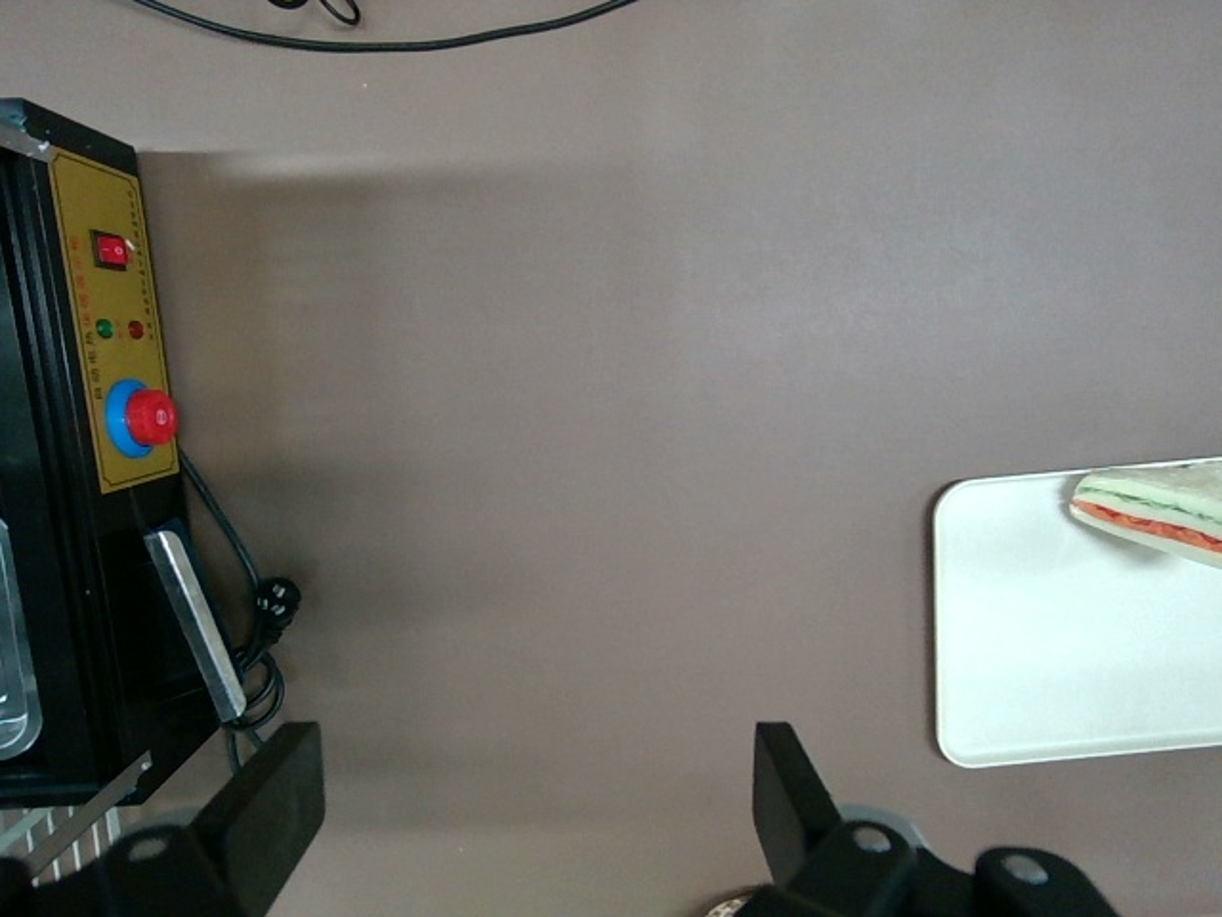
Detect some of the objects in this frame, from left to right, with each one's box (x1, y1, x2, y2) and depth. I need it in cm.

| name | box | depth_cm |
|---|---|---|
| white rectangular tray | [934, 470, 1222, 768] | 62.9 |
| sandwich | [1069, 460, 1222, 567] | 52.1 |

